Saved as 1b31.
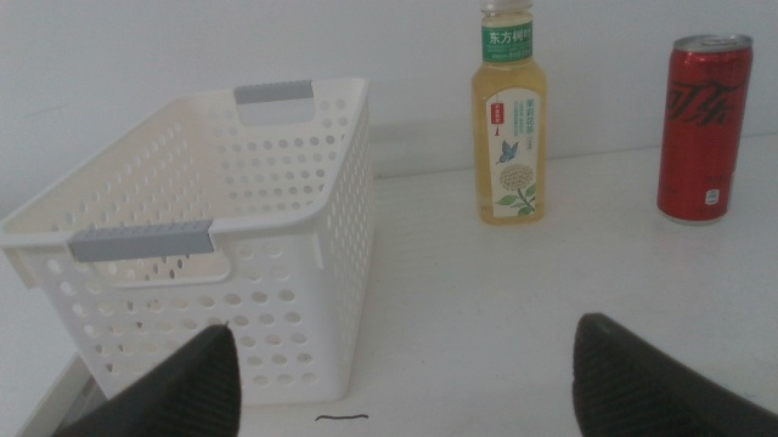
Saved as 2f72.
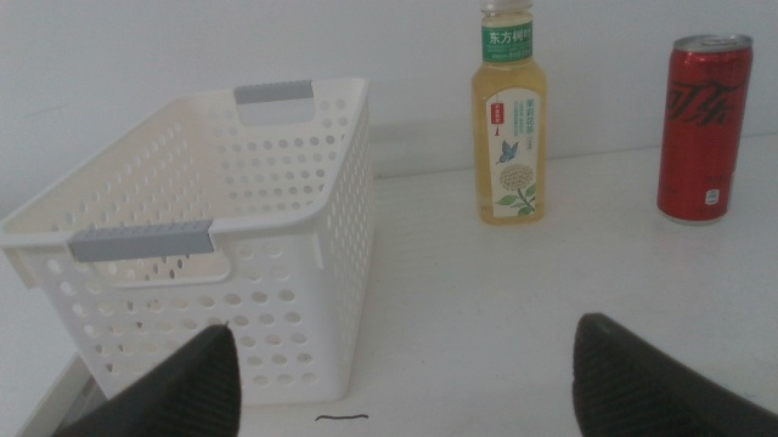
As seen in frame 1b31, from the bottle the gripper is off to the left.
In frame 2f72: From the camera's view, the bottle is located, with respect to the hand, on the right.
